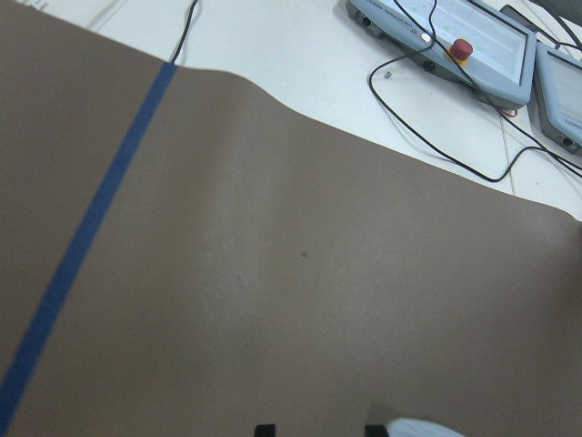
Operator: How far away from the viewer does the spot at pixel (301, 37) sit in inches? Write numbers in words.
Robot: twenty-one inches
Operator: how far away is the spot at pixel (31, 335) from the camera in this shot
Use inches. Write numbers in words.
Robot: eight inches
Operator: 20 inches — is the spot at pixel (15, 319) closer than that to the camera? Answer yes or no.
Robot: yes
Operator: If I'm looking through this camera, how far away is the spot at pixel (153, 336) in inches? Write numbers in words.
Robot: nine inches
